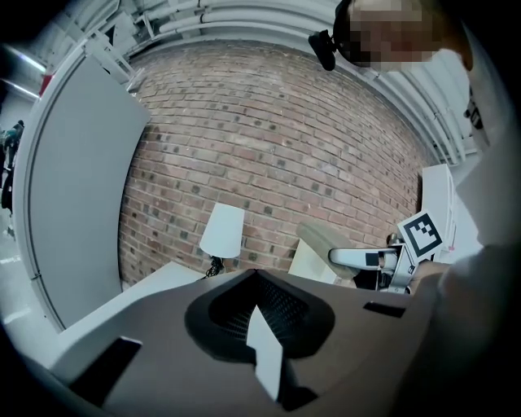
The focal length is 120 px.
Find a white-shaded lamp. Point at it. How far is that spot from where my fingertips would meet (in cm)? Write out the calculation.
Where the fingertips would meet: at (267, 264), depth ~ 11.0 cm
White-shaded lamp: at (221, 239), depth ~ 40.6 cm
Forward = object depth - fingertip depth = 40.6 - 11.0 = 29.6 cm
Right of the fingertips ~ -13.5 cm
Down from the fingertips ~ 5.5 cm
Total distance = sqrt(forward**2 + right**2 + down**2) = sqrt(29.6**2 + (-13.5)**2 + 5.5**2) = 33.0 cm
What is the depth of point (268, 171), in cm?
58.2
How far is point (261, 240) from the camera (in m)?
0.585
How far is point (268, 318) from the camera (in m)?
0.084
